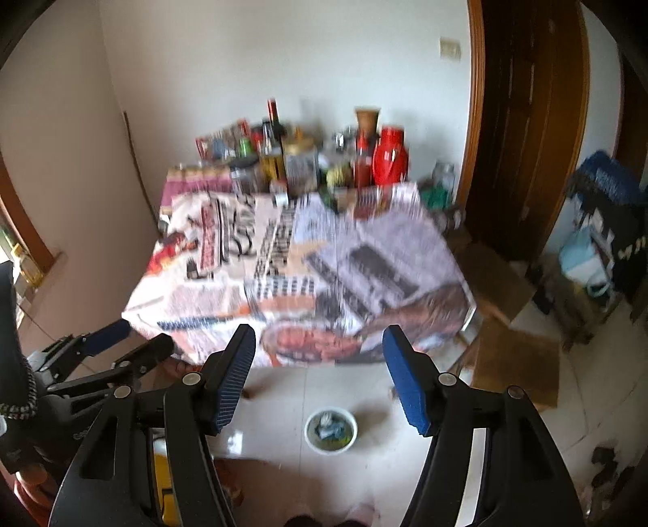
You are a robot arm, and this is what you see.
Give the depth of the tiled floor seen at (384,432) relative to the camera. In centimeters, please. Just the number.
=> 84.1
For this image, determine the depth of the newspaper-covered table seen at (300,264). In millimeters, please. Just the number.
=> 530
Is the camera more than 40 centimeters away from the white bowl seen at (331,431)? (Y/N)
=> Y.
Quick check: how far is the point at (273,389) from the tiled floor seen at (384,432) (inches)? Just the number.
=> 21.0
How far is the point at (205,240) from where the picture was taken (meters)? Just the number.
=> 0.634
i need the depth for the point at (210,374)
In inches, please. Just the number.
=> 3.1
